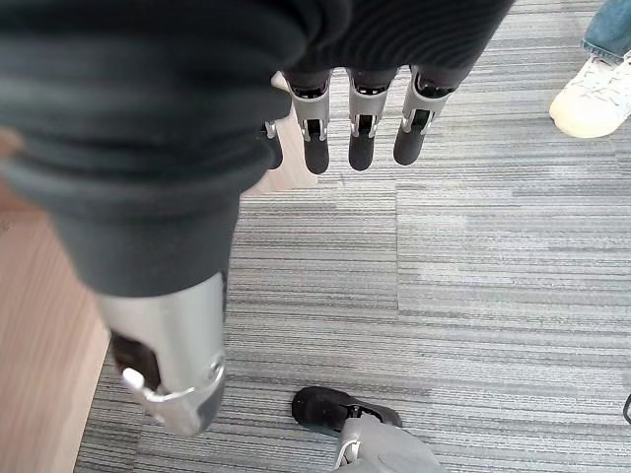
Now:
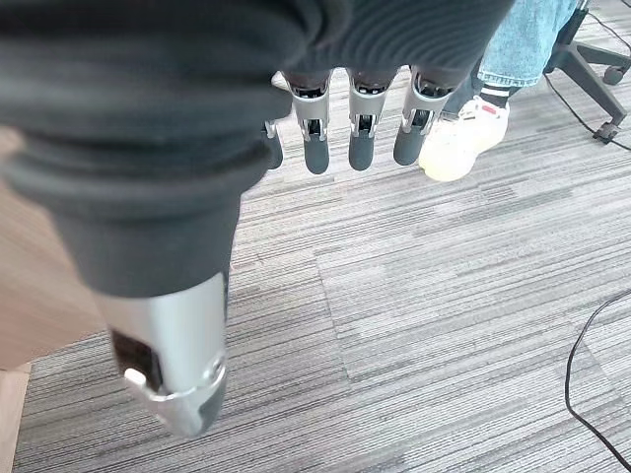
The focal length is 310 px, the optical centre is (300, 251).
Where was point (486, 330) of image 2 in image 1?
[561, 313]
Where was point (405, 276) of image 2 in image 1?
[488, 234]
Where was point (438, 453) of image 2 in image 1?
[464, 401]
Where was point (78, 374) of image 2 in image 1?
hidden
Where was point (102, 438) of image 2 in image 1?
hidden
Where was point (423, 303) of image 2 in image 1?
[498, 265]
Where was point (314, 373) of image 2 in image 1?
[367, 295]
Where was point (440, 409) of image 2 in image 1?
[480, 366]
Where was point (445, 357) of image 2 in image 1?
[503, 323]
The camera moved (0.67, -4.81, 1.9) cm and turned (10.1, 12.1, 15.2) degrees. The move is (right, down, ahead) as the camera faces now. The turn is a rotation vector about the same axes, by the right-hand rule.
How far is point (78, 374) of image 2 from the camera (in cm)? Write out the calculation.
Match in image 1: hidden, so can't triangulate
Depth: about 55.2 cm
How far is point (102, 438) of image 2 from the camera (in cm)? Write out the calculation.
Match in image 1: hidden, so can't triangulate
Depth: about 50.7 cm
